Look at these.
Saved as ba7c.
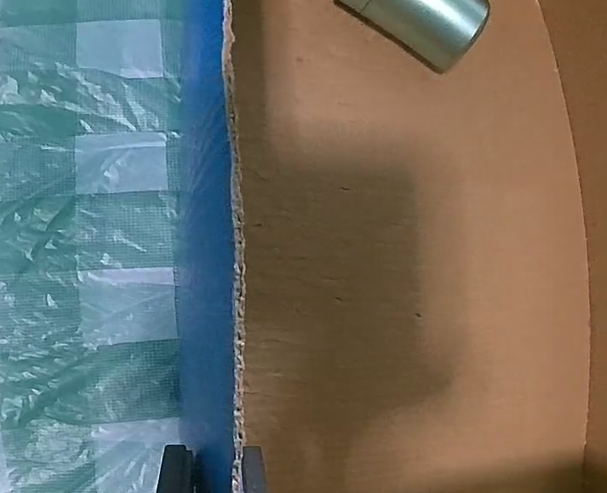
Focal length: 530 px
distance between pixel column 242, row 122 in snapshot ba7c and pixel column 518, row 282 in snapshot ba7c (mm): 150
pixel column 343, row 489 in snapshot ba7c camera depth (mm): 199
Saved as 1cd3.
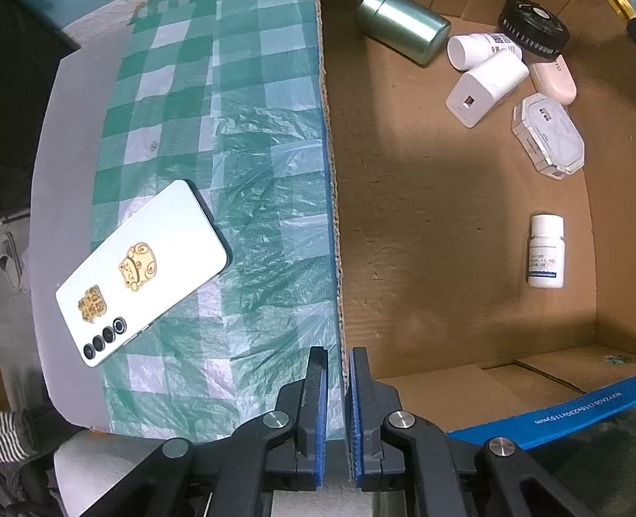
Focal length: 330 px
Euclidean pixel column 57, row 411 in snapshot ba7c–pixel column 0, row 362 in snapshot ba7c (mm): 29
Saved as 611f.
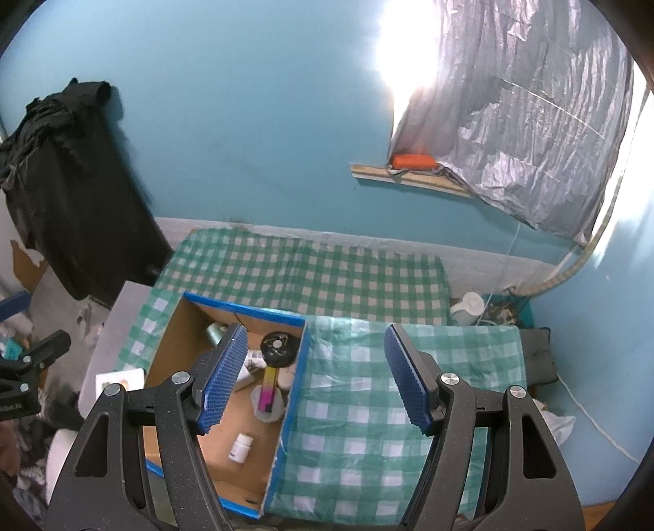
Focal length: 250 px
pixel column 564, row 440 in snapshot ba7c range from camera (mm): 242
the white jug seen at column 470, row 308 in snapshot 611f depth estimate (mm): 957
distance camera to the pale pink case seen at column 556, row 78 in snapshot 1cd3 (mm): 184
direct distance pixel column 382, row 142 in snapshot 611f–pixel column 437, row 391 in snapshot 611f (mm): 748
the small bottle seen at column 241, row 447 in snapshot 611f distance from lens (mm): 311
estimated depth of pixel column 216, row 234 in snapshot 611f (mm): 1097
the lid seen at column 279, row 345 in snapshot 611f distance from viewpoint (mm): 392
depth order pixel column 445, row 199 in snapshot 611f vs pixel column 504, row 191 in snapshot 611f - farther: pixel column 445, row 199 in snapshot 611f
